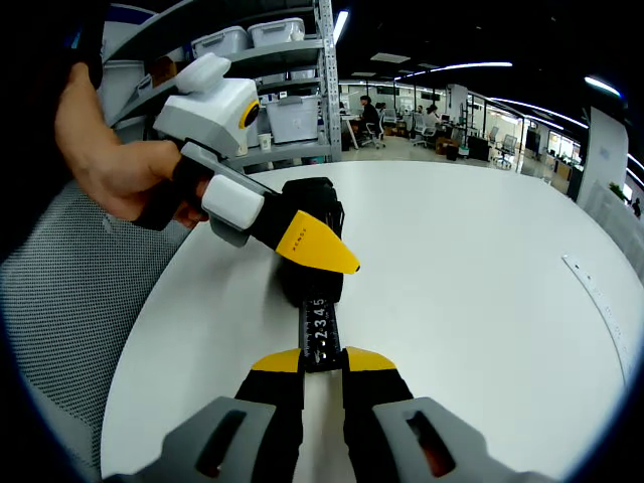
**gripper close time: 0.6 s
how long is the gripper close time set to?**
The gripper close time is 0.6 s.

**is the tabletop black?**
No, it's white.

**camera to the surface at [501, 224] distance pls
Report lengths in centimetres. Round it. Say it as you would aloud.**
twenty-five centimetres

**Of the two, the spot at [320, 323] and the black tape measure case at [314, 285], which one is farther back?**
the black tape measure case

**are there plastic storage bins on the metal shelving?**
Yes, there are.

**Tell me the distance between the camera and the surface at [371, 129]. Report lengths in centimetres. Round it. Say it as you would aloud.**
three hundred ninety-eight centimetres

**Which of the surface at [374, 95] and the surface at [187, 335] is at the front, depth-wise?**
the surface at [187, 335]

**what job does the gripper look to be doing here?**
It looks to be pulling the tape out of a tape measure while a second hand-held gripper is at the case.

